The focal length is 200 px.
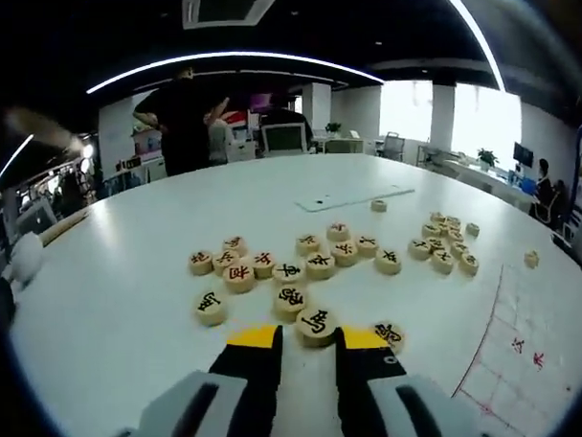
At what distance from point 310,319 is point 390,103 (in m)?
5.977

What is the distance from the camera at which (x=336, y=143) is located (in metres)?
3.826

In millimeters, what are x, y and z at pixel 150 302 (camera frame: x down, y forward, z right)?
(71, 138, -127)

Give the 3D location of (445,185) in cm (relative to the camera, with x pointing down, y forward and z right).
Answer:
(-12.0, 51.1, 49.6)

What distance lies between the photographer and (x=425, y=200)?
357mm

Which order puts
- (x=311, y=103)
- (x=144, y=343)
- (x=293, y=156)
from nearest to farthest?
(x=144, y=343), (x=293, y=156), (x=311, y=103)

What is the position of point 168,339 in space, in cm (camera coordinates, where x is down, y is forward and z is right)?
(8.4, 10.7, -9.0)

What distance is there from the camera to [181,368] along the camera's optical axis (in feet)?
0.288

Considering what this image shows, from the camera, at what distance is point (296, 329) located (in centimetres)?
12.2

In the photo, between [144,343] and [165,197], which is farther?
[165,197]

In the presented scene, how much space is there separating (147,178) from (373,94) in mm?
5869

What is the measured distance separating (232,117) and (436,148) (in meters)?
5.160

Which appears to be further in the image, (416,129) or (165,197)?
(416,129)

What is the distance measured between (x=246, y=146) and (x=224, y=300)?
9.738 feet

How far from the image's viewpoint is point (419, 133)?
3.910 meters

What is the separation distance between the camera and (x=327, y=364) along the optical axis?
0.096 meters

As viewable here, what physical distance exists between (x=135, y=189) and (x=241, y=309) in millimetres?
716

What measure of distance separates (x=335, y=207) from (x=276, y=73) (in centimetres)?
567.3

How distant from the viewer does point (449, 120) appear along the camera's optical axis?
3.109 metres

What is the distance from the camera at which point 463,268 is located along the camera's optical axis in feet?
0.511

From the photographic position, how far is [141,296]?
14.2 cm

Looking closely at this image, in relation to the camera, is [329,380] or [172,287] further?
[172,287]

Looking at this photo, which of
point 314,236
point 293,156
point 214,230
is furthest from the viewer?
point 293,156
